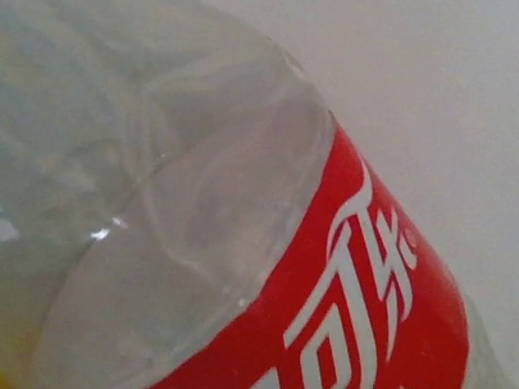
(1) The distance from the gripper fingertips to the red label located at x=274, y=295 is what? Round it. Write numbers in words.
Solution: Four centimetres
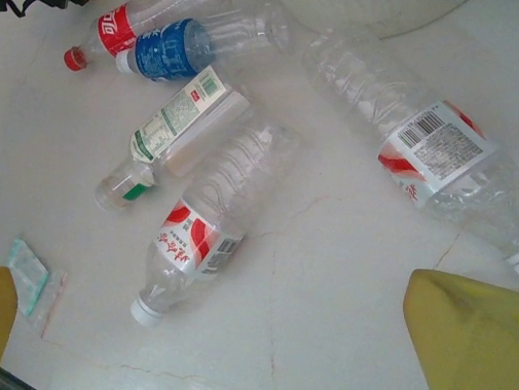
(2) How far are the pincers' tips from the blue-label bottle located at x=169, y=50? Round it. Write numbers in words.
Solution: Thirty-six centimetres
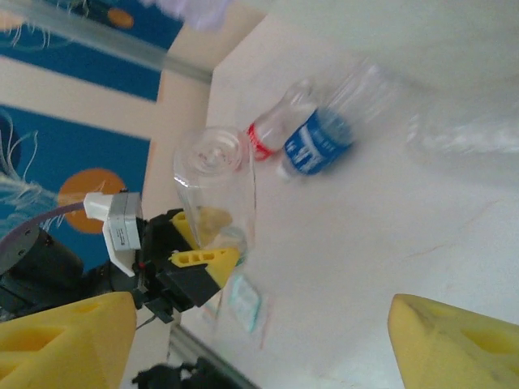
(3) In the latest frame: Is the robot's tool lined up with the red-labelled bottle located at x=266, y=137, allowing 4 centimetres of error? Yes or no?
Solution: No
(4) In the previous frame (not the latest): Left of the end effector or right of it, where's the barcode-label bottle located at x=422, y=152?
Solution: Right
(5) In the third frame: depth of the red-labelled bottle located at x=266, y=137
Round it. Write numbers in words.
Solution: Fifty centimetres
